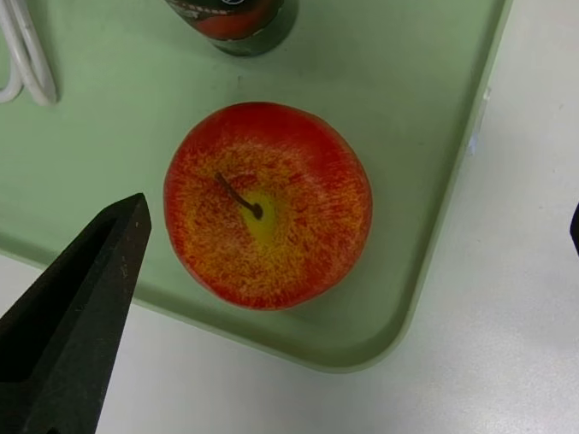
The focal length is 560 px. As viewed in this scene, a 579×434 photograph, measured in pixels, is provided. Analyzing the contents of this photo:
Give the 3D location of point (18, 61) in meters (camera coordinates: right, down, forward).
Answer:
(-0.132, -0.076, 0.279)

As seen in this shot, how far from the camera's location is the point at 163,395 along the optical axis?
0.897 ft

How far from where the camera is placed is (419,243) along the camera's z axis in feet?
0.802

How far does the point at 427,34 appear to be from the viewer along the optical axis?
0.246 metres

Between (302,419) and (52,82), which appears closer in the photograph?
(302,419)

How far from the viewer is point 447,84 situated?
9.57 inches

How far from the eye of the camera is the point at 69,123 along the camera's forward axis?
28.6cm

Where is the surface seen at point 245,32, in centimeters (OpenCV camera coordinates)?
(-1.8, -7.7, 23.4)

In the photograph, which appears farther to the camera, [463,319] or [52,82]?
[52,82]

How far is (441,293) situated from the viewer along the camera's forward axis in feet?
0.799

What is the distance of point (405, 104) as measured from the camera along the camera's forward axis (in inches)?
9.73

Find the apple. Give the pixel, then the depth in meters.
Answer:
(268, 201), 0.194 meters

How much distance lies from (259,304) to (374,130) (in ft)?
0.329

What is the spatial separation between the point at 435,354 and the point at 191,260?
0.391 ft

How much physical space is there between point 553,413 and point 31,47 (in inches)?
11.78

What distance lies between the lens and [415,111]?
0.246m

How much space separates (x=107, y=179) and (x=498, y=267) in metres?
0.191

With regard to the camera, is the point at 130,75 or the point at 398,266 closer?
the point at 398,266
